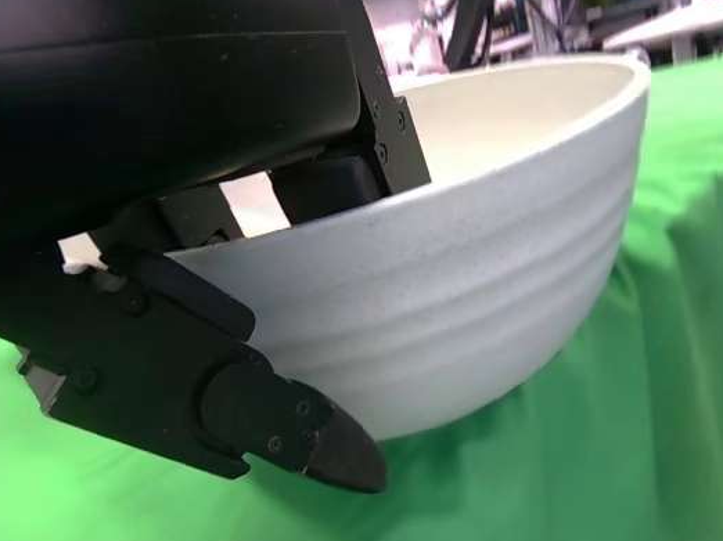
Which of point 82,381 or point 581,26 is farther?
point 581,26

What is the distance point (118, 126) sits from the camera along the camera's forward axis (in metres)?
0.071

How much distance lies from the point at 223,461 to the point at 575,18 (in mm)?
3165

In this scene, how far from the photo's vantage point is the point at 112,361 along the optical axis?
92 millimetres

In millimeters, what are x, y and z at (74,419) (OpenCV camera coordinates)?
(-48, 25, 89)

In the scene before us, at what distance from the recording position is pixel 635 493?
22.3cm

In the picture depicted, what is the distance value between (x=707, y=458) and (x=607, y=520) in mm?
130

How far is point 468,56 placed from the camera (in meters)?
1.947

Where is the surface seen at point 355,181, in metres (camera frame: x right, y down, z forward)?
(-0.001, -0.022, 0.132)

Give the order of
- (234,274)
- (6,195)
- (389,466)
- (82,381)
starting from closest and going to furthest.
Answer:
1. (6,195)
2. (82,381)
3. (234,274)
4. (389,466)

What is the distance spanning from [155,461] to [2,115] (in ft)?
0.608

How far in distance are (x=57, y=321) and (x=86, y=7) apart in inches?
1.85

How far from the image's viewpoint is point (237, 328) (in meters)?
0.108

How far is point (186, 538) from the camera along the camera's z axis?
172mm

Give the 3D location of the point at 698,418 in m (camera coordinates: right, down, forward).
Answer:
(0.182, 0.080, 0.283)

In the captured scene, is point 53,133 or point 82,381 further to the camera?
point 82,381

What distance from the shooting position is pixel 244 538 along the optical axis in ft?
0.541

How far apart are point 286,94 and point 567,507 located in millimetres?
174

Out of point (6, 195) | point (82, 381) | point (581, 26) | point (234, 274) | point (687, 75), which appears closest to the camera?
point (6, 195)

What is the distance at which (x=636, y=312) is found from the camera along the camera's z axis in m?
0.243

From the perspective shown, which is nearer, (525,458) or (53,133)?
(53,133)

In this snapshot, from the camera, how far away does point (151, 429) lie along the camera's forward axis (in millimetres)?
96

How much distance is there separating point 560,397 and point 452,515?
6.8 centimetres
